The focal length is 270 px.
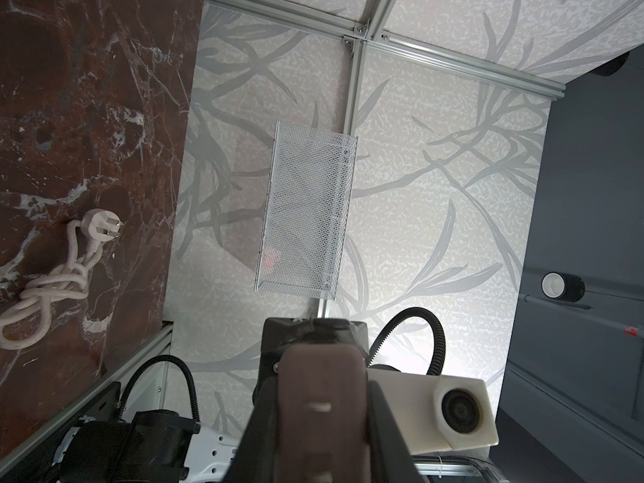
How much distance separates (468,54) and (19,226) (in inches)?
35.61

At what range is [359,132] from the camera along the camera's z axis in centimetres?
70.3

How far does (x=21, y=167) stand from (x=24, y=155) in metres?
0.01

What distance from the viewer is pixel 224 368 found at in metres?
0.70

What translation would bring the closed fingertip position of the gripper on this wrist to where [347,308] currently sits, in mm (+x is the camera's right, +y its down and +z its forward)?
(67, 118, 634)

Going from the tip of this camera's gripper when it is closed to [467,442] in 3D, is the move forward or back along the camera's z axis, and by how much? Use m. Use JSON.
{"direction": "forward", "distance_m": 0.056}

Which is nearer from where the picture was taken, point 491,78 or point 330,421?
point 330,421

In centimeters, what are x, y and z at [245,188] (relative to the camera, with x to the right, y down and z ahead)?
(-18.7, -12.3, 67.9)

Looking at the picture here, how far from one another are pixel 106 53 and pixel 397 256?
0.67m

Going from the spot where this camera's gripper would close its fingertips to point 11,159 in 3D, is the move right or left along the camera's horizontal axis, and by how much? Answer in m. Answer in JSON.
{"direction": "left", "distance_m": 0.279}

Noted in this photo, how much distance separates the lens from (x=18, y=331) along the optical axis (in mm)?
285

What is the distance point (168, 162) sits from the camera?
0.54 m

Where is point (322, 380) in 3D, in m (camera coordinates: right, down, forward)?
(0.000, 0.038, 0.079)

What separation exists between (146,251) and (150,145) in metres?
0.18

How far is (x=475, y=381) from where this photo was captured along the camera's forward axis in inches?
6.47

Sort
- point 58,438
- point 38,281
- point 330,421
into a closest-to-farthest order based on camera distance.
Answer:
point 330,421 → point 38,281 → point 58,438

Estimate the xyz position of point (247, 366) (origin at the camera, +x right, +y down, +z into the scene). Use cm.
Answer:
(-18.9, 30.0, 70.5)

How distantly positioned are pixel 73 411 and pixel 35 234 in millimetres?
232

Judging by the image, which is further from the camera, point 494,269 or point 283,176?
point 494,269

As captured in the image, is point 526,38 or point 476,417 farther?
point 526,38

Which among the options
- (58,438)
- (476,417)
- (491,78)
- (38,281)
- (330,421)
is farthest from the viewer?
(491,78)

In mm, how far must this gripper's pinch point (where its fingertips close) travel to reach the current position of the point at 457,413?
113

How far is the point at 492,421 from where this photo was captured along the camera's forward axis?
0.15m

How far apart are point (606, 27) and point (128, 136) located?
0.93 m

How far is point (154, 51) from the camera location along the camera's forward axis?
44.0cm

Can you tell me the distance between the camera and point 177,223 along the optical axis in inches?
26.17

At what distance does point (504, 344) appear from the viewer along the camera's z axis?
0.78 metres
